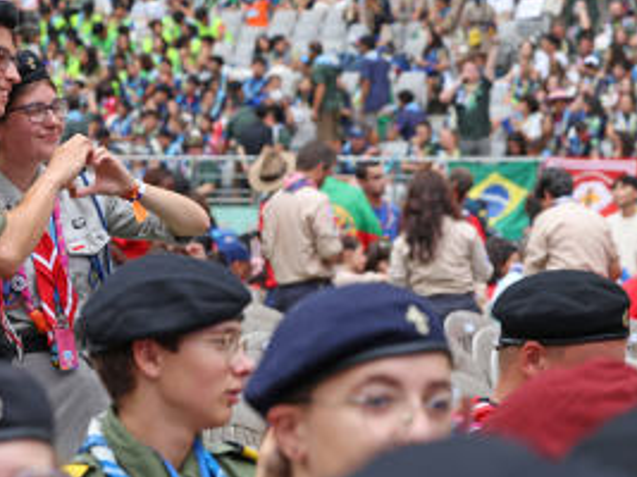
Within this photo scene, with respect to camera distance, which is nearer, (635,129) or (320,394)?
(320,394)

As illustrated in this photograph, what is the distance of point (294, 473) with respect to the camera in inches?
90.4

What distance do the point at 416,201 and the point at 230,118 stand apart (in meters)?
11.3

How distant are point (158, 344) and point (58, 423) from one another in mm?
1101

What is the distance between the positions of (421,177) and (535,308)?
531 cm

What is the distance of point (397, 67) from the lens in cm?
2022

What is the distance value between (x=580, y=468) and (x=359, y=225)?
27.5 ft

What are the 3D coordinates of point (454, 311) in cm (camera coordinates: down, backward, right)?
(39, -822, 72)

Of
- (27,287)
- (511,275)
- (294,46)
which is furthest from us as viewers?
(294,46)

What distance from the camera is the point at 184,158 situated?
1526 cm

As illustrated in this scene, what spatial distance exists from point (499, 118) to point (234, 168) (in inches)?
195

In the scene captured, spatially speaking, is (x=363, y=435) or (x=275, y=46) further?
(x=275, y=46)

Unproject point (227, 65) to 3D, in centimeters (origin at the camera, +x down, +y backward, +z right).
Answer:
(-240, -2195, -125)

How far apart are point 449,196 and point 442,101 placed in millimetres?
10550

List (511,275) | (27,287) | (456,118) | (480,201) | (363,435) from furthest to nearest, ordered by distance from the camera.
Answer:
(456,118) > (480,201) > (511,275) > (27,287) > (363,435)

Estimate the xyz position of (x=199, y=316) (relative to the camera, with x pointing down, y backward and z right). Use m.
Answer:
(0.15, -2.94, -0.22)

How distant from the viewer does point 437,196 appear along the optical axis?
8.74 m

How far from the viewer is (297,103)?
19683mm

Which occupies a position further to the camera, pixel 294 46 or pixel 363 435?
pixel 294 46

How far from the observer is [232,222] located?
1472 centimetres

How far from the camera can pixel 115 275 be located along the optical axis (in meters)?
3.11

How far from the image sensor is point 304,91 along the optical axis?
19.4 metres

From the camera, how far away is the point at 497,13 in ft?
66.9
